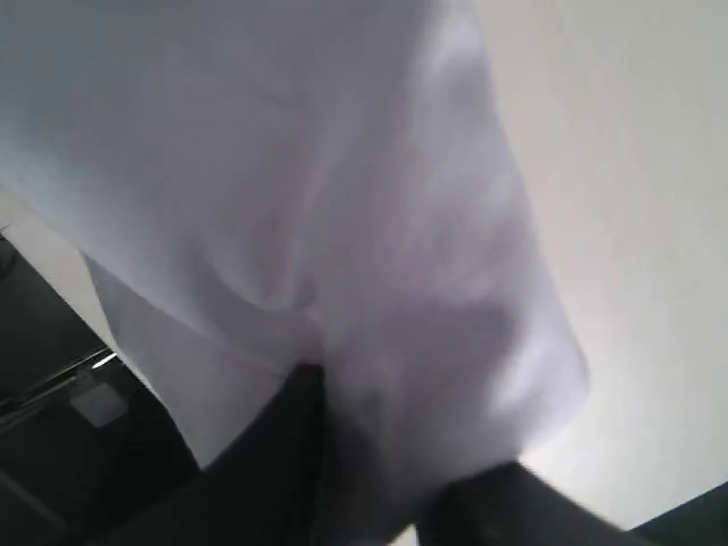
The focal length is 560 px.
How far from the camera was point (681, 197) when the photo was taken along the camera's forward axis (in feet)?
1.013

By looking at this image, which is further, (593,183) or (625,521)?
(625,521)

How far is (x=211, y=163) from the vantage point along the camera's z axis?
197mm

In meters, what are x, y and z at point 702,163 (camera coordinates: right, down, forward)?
(0.182, -0.047, 0.302)

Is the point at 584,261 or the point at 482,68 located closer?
the point at 482,68

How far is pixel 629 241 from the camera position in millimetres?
314

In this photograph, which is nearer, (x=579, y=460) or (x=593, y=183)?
(x=593, y=183)

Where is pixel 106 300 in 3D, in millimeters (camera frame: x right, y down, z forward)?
(-125, 24, 275)

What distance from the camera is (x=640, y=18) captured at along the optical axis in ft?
0.874

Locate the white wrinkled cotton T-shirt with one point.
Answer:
(342, 206)

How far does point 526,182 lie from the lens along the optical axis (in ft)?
0.945

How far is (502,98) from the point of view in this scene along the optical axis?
26.9 cm

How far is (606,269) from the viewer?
1.047 feet

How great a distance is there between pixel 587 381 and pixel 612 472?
0.323ft

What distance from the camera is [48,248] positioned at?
0.865 feet

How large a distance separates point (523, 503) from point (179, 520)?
1.62 inches

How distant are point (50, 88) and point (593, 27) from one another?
0.233m

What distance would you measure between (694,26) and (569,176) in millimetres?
90
